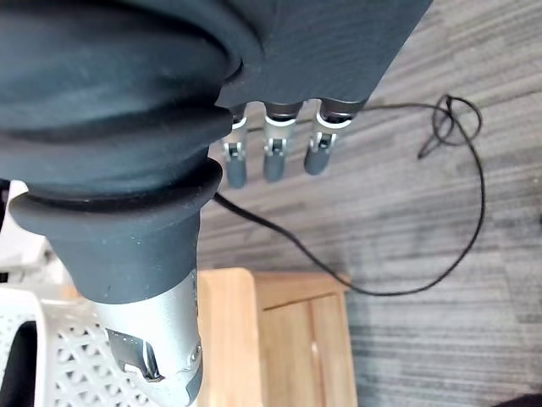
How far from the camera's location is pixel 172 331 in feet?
0.25

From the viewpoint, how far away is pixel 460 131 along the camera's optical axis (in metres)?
0.51

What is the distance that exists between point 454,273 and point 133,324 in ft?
1.90

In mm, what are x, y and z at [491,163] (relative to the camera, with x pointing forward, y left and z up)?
(476, -430, 94)

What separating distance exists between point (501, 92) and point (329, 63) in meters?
0.63

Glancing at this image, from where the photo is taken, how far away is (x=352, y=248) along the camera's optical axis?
586mm

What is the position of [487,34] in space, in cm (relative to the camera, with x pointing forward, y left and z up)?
(51.0, -46.2, 36.7)

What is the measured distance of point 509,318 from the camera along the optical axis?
42.9 centimetres

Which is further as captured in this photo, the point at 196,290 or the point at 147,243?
the point at 196,290

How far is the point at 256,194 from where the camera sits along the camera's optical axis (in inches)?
29.84

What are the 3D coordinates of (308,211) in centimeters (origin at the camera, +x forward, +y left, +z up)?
(65.7, -11.8, 0.4)

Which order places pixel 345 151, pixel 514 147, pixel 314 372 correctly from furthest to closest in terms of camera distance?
pixel 345 151, pixel 514 147, pixel 314 372

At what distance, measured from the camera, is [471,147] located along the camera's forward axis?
49.6 cm

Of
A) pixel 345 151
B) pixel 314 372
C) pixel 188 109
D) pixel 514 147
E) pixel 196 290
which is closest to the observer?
pixel 188 109

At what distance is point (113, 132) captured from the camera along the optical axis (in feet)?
0.14

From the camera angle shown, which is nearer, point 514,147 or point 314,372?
point 314,372

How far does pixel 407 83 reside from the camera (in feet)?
1.90

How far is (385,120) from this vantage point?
593 millimetres

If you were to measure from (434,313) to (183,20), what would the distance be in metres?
0.60

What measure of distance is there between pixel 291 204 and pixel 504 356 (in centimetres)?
50.3

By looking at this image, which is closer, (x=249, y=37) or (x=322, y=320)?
(x=249, y=37)

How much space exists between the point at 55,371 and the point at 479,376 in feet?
2.01

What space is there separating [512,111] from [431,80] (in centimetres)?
16.5
